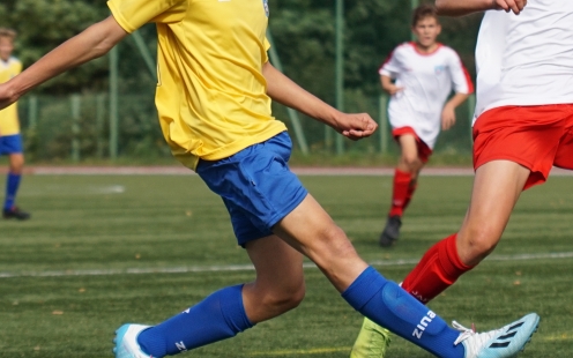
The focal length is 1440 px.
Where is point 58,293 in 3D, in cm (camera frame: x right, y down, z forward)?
(-141, 71, 901)

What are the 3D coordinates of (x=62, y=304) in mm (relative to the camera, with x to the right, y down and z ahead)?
(-1300, 728, 8463)

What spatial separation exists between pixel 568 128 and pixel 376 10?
2916 cm

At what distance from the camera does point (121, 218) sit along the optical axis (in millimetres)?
16296

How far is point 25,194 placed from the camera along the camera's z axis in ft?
73.6

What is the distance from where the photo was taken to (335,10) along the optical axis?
35036mm

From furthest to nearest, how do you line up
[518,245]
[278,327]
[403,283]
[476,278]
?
[518,245] → [476,278] → [278,327] → [403,283]

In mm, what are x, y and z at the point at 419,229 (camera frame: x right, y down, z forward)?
(1297, 489, 13975)

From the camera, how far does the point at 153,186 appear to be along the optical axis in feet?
81.4

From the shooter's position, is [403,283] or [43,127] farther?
[43,127]

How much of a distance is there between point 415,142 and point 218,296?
25.1 feet

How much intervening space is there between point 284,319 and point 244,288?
7.77 feet

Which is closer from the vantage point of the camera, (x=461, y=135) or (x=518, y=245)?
(x=518, y=245)

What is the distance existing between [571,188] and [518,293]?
45.9 ft

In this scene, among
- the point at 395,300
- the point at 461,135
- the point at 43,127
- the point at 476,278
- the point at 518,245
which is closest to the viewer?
the point at 395,300

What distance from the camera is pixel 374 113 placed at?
111 ft

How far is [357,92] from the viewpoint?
34.1m

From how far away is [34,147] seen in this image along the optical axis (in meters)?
39.6

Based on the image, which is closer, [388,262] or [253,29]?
[253,29]

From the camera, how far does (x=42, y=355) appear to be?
656cm

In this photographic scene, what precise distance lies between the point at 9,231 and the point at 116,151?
23.1m

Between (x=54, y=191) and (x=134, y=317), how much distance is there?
16037 millimetres

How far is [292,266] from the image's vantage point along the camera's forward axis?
5.11 meters
